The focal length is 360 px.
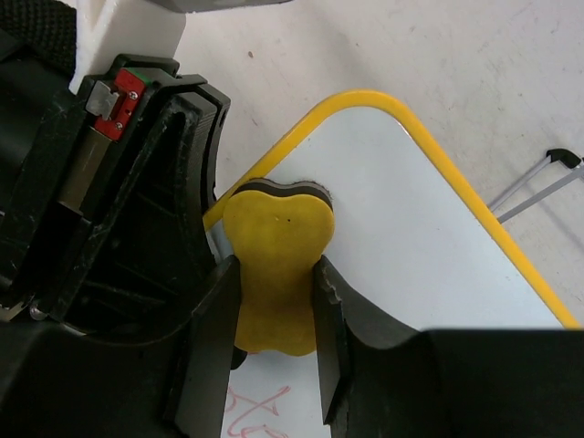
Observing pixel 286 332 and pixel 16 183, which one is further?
pixel 286 332

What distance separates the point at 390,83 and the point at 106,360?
0.339 metres

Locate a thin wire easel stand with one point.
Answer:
[537, 197]

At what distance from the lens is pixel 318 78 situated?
336 mm

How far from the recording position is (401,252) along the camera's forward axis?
0.152 meters

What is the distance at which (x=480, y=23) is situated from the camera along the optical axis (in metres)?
0.322

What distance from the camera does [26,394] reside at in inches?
1.39

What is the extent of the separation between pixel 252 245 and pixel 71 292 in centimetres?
6.6

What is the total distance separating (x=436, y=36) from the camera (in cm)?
32.6

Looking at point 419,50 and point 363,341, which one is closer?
point 363,341

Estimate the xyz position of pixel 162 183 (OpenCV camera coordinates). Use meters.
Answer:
(-0.043, -0.013, 0.118)

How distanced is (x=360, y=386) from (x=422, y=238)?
10.8 centimetres

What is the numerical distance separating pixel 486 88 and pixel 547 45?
2.52 inches

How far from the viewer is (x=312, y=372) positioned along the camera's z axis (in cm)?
17.7

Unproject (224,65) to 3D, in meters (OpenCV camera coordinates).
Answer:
(-0.067, -0.156, 0.348)

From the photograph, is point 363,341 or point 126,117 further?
point 126,117

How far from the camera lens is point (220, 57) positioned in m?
0.349

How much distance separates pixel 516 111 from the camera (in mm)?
313
